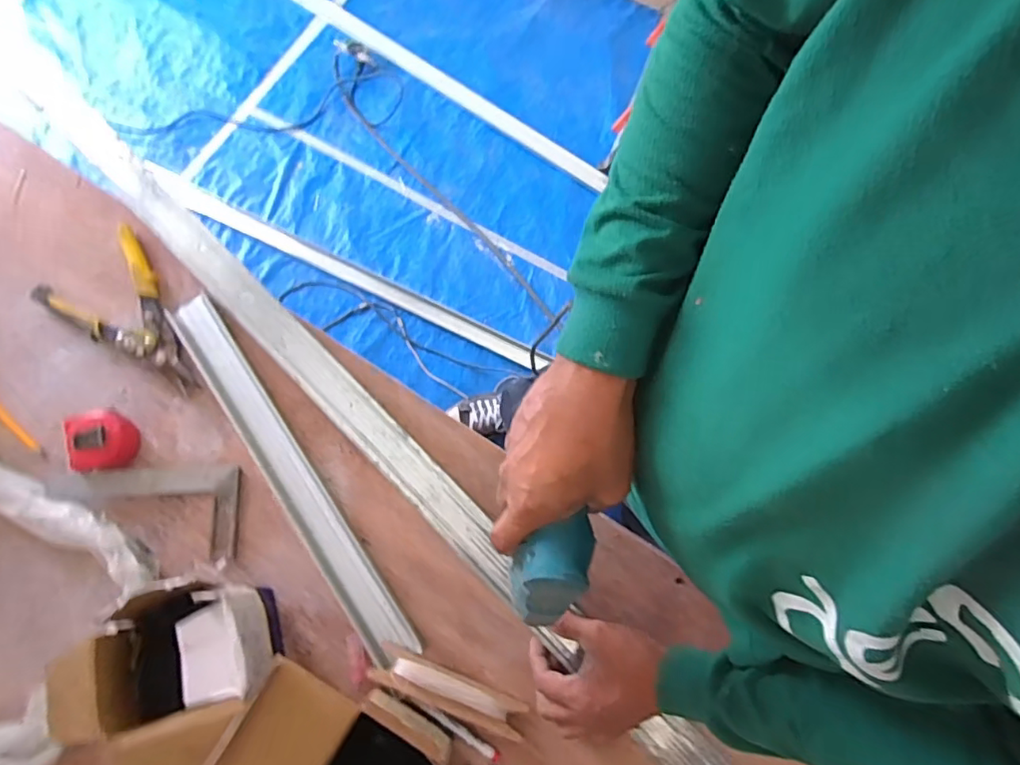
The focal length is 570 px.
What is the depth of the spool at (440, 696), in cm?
58.1
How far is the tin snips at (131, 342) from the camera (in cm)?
66.5
